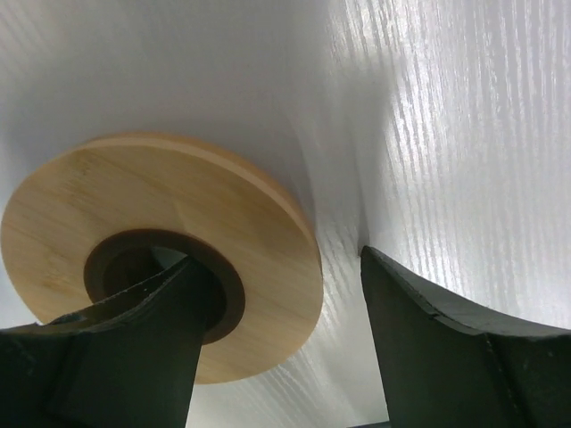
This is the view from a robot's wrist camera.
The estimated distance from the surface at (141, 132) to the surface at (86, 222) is 0.037 metres.
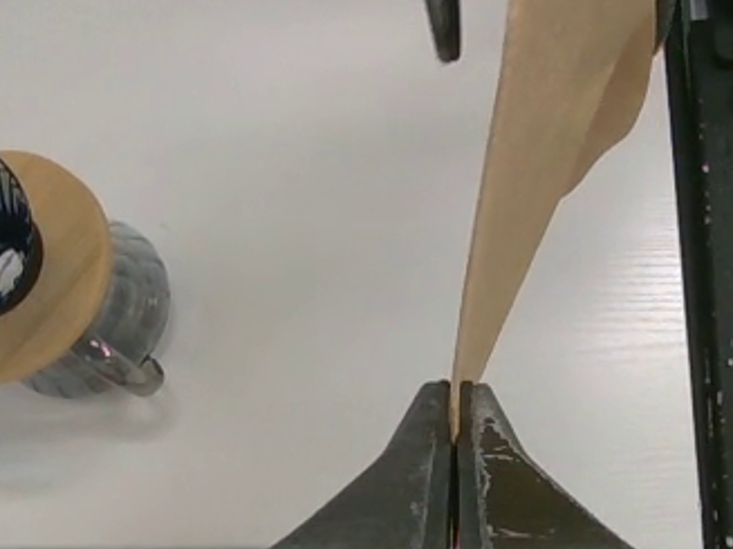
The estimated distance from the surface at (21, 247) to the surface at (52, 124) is 0.158 metres.
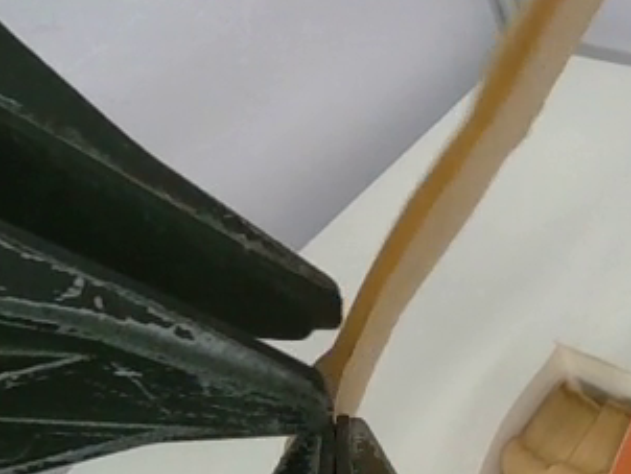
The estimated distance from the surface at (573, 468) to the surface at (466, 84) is 0.588 metres.
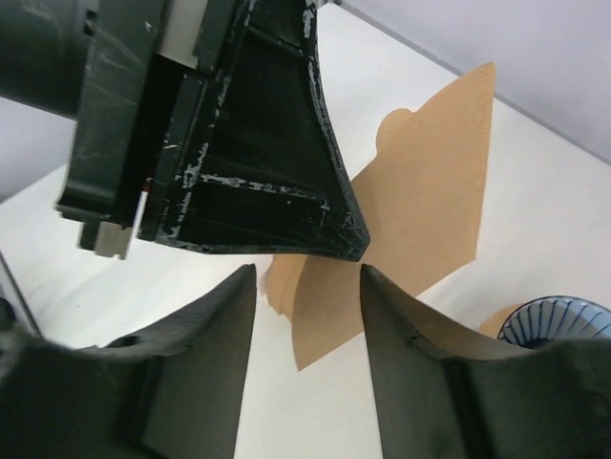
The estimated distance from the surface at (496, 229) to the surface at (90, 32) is 0.491 metres.
